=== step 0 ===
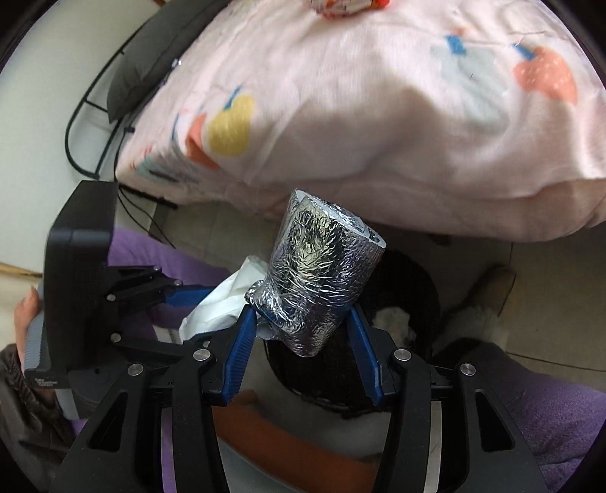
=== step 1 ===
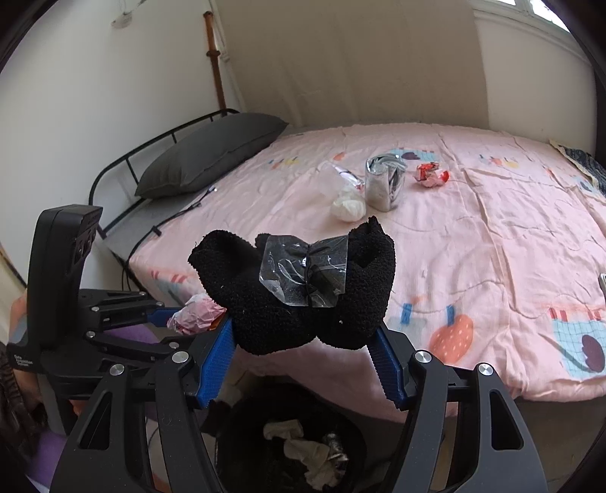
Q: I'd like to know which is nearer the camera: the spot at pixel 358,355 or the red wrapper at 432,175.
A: the spot at pixel 358,355
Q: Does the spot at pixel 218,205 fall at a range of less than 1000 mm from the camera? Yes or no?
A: yes
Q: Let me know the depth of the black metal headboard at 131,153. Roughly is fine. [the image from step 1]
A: 672 mm
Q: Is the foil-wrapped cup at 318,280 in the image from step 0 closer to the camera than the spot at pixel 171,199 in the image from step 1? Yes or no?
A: yes
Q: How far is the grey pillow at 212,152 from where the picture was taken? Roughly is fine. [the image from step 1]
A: 636 mm
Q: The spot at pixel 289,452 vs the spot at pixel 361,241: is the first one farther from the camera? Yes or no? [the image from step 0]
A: yes
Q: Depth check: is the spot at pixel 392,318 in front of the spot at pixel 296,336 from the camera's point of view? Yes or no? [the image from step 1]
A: no
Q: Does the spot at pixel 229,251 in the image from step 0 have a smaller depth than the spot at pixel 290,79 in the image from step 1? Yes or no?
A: yes
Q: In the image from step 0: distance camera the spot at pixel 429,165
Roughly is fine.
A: 77 mm
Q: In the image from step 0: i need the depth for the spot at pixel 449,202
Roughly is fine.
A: 82 mm
